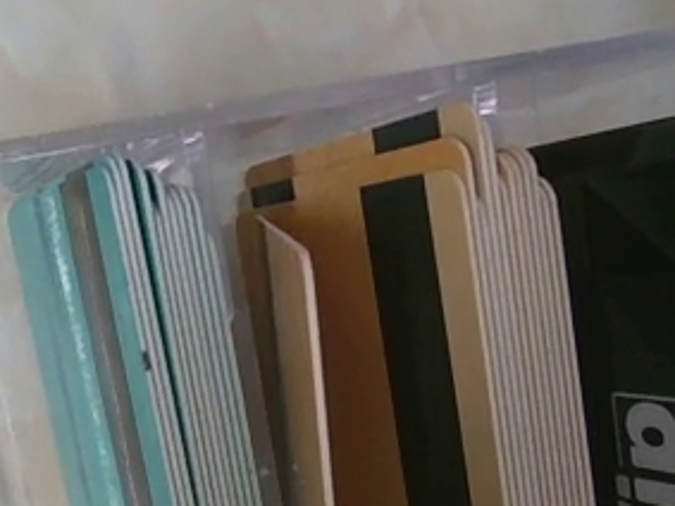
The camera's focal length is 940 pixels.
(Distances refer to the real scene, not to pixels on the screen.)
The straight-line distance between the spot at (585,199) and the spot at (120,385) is 6 centimeters.
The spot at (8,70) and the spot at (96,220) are 6 centimeters apart.
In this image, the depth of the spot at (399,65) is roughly 16 centimeters.
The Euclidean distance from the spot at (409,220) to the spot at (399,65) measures 7 centimeters.
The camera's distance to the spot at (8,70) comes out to 15 centimeters.
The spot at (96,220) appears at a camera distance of 11 centimeters.
